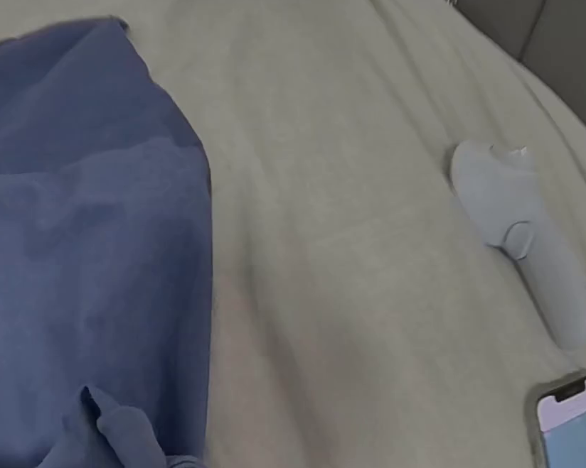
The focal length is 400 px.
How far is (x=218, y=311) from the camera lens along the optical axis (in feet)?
0.555

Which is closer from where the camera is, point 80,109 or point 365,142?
point 80,109

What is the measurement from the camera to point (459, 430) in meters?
0.165

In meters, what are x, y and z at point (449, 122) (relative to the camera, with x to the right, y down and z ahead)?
(0.116, -0.081, 0.283)

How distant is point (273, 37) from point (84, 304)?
265mm

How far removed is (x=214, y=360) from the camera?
0.156 m

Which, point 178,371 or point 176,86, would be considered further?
point 176,86

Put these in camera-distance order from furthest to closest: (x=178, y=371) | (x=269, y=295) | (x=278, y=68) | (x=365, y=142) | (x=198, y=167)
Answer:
(x=278, y=68)
(x=365, y=142)
(x=198, y=167)
(x=269, y=295)
(x=178, y=371)

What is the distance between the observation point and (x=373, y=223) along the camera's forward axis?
8.50 inches

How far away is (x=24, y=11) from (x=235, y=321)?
0.418 m

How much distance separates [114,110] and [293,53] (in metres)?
0.151

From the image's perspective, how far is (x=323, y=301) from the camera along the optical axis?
0.602 feet

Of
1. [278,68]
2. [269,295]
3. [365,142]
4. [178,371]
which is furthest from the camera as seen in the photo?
[278,68]

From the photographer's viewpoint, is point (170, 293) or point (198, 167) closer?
point (170, 293)

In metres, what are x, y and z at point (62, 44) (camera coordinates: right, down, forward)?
(-0.153, -0.148, 0.246)

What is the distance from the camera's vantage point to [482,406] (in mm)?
174

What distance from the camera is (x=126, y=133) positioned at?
0.692ft

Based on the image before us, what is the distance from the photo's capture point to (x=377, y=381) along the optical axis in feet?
0.551

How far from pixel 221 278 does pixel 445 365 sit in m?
0.113

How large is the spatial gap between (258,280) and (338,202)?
66 mm

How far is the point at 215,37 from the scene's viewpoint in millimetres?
306

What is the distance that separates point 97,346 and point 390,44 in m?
0.334

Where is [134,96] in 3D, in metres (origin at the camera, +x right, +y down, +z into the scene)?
(-0.090, -0.087, 0.228)
